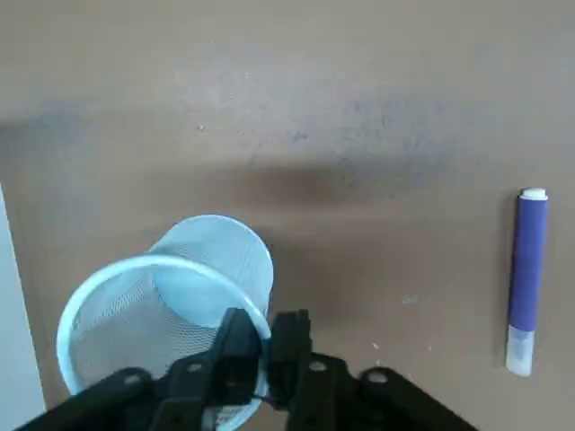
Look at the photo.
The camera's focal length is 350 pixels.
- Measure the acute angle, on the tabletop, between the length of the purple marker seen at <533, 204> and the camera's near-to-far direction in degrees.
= 2
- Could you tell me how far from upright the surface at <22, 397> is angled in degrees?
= 89
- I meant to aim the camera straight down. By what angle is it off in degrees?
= 12
